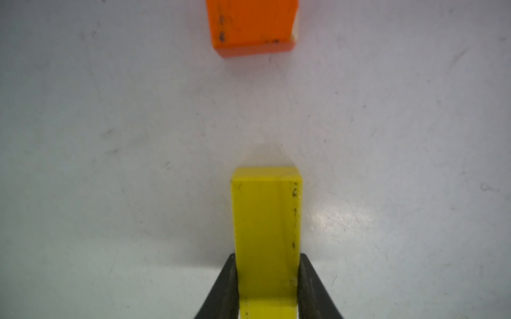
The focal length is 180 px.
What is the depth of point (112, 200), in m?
0.084
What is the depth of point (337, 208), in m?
0.088
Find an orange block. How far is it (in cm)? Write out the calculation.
Pixel: (251, 25)
Edges: (209, 28), (296, 28)
Span in the image = 296 − 209 = 87 px
Physical span ≈ 2.6 cm
Depth = focal length × physical span / span in the image = 180 × 2.6 / 87 = 5.4 cm
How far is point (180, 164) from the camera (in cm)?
8.0
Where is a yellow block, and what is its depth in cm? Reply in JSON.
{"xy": [266, 221], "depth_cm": 7.4}
